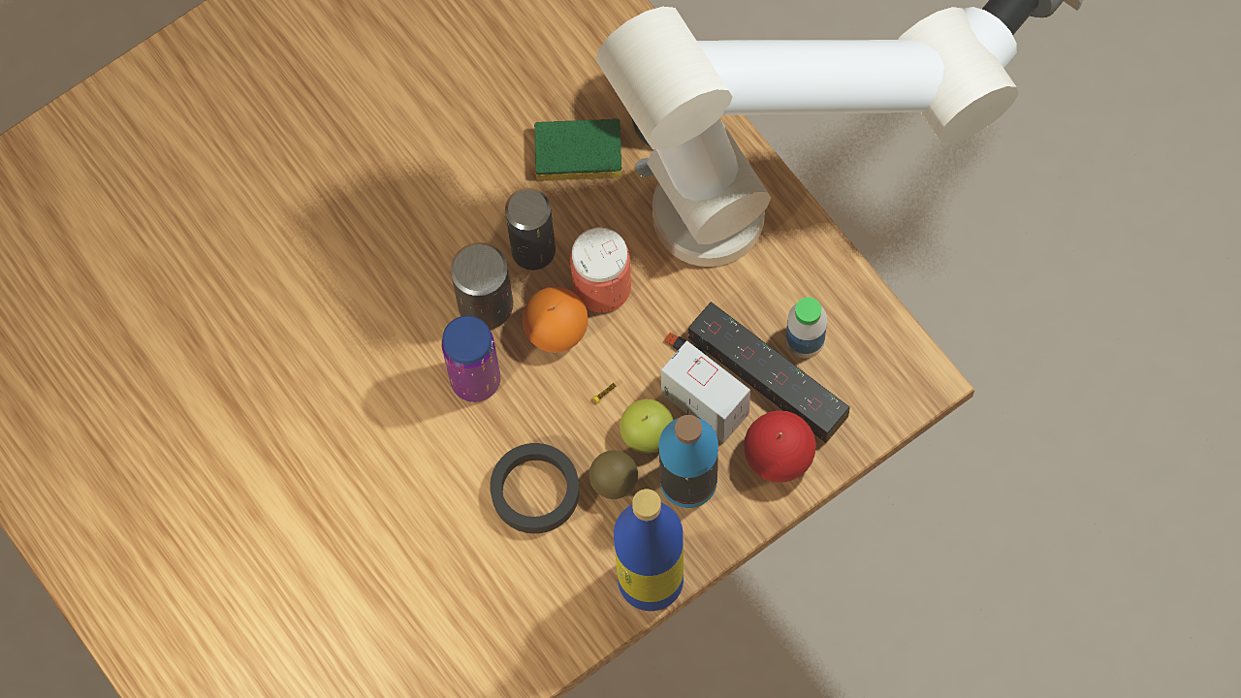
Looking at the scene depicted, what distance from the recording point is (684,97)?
2.982 metres

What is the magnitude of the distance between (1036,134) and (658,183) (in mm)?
1204

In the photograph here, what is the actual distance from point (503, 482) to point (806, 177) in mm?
1265

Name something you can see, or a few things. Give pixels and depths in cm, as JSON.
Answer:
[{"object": "sponge", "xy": [578, 149], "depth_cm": 347.9}, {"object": "jar", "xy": [470, 359], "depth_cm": 326.5}]

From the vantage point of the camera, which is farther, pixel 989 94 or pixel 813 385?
pixel 813 385

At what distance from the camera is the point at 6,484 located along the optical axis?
337.8 centimetres

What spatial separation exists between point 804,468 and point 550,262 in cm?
40.6

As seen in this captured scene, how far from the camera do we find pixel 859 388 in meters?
3.393

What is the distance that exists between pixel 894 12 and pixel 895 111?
144.6cm

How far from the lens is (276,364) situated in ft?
11.223

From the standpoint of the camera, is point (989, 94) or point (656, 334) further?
point (656, 334)

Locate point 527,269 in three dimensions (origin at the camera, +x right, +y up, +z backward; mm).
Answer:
(-111, 96, -3447)

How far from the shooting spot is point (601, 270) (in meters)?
3.332

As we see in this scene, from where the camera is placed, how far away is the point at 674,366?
3.314 m

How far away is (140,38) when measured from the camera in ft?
15.032

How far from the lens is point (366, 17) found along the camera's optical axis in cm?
357.5

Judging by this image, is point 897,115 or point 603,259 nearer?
point 603,259

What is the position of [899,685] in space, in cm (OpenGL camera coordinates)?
(40.5, -49.0, -419.2)
